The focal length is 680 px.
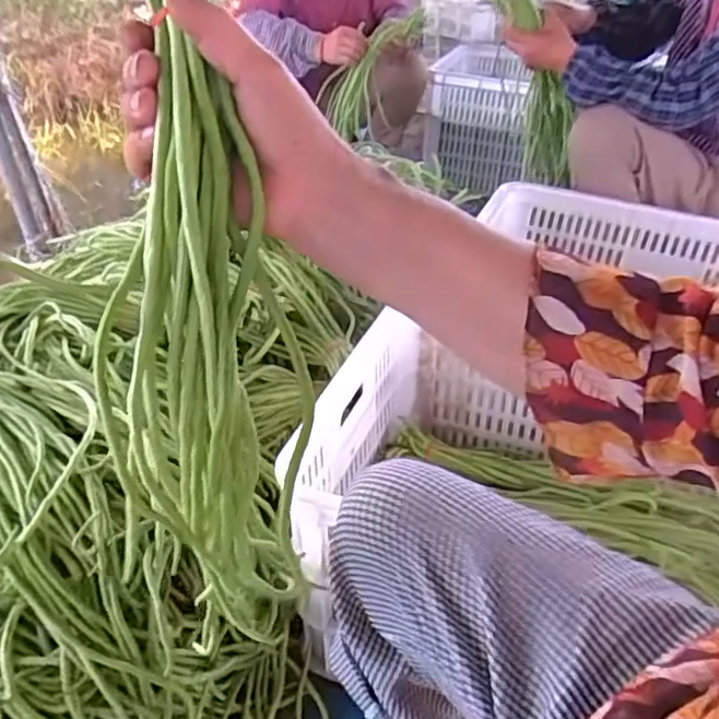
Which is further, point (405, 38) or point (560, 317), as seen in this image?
point (405, 38)

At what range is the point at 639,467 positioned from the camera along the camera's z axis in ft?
1.178

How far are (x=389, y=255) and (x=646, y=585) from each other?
0.873 feet

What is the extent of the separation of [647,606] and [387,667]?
0.200 meters

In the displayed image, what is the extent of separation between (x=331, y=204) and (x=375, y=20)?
1.642m

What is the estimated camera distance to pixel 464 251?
33.4cm

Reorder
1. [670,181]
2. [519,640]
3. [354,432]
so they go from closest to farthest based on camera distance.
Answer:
[519,640]
[354,432]
[670,181]

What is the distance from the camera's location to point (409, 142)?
95.44 inches

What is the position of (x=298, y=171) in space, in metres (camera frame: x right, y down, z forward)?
(-0.029, -0.090, 0.326)

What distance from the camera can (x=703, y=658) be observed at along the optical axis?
331mm

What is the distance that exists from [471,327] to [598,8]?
1.259 metres

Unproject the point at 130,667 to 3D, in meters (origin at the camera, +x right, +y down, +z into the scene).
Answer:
(-0.219, 0.294, 0.629)

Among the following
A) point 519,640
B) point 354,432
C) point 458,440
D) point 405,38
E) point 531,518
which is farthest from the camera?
point 405,38

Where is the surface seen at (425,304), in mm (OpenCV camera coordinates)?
(33, -28, 347)

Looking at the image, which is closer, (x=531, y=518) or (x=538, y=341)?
(x=538, y=341)

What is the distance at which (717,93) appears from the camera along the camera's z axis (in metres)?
1.150

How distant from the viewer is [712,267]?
3.836 feet

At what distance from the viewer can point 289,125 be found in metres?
0.318

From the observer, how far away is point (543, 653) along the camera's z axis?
39.8cm

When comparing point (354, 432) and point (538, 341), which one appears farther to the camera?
point (354, 432)

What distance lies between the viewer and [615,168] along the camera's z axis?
4.160 ft

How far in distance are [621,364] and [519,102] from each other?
160.1cm

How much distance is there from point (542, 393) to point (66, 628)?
1.704 feet
